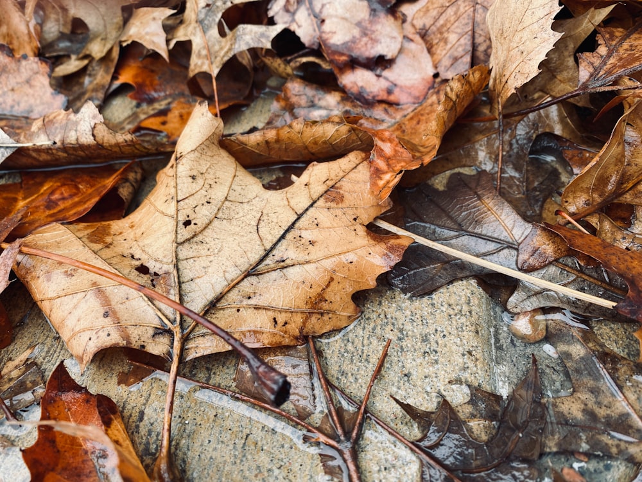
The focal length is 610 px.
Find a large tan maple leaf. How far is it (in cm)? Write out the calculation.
Pixel: (217, 255)
Edge pixels: (31, 290), (407, 239)
Size in the image = √((407 - 31)² + (290 - 239)²) = 379 px
Physical size ≈ 13.2 cm
Distance = focal length · physical size / size in the image = 610 · 13.2 / 379 = 21.2 cm
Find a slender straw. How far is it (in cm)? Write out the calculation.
Pixel: (495, 266)
Edge pixels: (372, 222), (613, 306)
Size in the image = √((613 - 372)² + (306 - 222)²) = 255 px
Physical size ≈ 9.1 cm
Distance = focal length · physical size / size in the image = 610 · 9.1 / 255 = 21.8 cm
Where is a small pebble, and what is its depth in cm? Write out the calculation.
Pixel: (528, 326)
Edge pixels: (508, 327), (546, 324)
Size in the image = √((546 - 508)² + (327 - 324)²) = 38 px
Physical size ≈ 1.3 cm
Distance = focal length · physical size / size in the image = 610 · 1.3 / 38 = 20.9 cm
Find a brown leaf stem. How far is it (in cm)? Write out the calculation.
Pixel: (327, 390)
Edge pixels: (309, 336), (342, 439)
Size in the image = √((342 - 309)² + (439 - 336)²) = 108 px
Physical size ≈ 3.5 cm
Distance = focal length · physical size / size in the image = 610 · 3.5 / 108 = 19.8 cm
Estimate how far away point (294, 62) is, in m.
0.28
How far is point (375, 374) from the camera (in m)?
0.21
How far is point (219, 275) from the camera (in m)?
0.21
